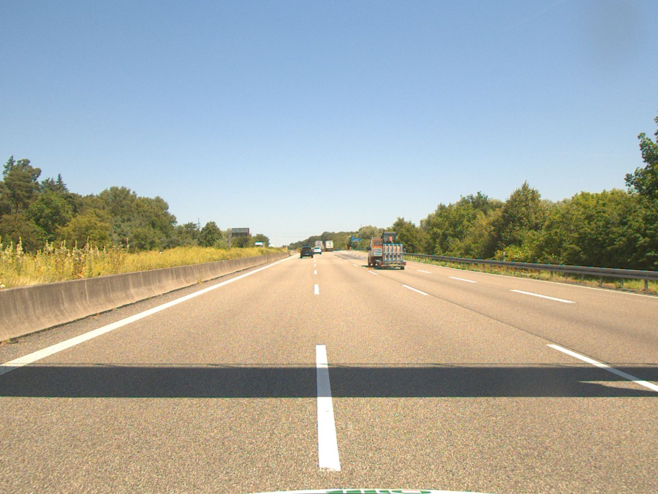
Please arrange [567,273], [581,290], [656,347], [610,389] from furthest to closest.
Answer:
1. [567,273]
2. [581,290]
3. [656,347]
4. [610,389]

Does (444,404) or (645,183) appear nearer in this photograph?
(444,404)

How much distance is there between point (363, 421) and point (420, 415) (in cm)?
56

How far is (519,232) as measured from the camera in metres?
55.1

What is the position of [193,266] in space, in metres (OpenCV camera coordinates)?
(-5.54, 0.77, 27.25)

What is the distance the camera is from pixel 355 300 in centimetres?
1989

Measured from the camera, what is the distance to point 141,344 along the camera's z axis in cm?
1056

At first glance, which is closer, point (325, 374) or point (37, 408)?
point (37, 408)

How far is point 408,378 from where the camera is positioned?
800 centimetres

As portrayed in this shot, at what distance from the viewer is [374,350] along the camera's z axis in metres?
10.1

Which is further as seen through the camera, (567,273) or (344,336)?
(567,273)

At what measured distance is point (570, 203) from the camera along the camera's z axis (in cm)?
4472

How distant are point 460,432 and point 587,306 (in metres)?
13.6

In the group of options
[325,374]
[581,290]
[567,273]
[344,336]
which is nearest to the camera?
[325,374]

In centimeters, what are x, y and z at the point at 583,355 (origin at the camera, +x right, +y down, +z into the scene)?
(374, 152, 968)

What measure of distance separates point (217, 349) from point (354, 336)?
2642mm

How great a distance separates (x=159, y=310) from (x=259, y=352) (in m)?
7.14

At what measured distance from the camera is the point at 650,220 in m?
29.9

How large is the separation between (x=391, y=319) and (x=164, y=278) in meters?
10.1

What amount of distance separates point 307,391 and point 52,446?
2.81m

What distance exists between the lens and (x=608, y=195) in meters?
43.9

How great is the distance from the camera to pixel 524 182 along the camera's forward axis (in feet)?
188

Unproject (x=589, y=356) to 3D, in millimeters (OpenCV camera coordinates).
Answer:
(3766, 1505, 9524)
